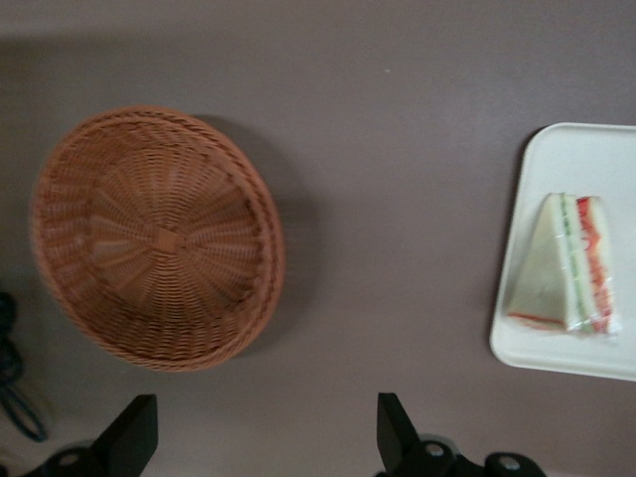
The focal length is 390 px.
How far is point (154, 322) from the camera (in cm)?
48.1
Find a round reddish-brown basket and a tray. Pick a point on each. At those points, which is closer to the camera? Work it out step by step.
Round reddish-brown basket: at (157, 231), depth ~ 45.8 cm
Tray: at (581, 159), depth ~ 38.9 cm
Compare the depths: 38.9 < 45.8
Closer to the camera: tray
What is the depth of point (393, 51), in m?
0.391
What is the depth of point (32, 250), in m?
0.503
